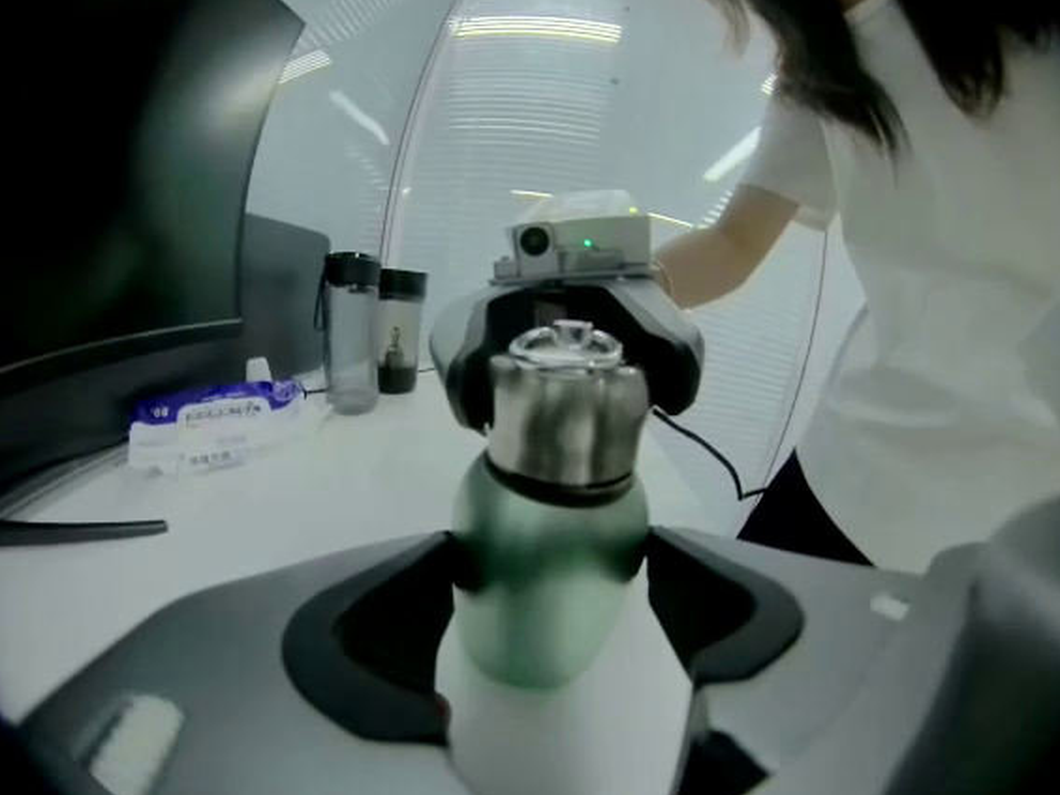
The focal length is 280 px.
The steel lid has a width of two inches.
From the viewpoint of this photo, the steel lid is three inches away.
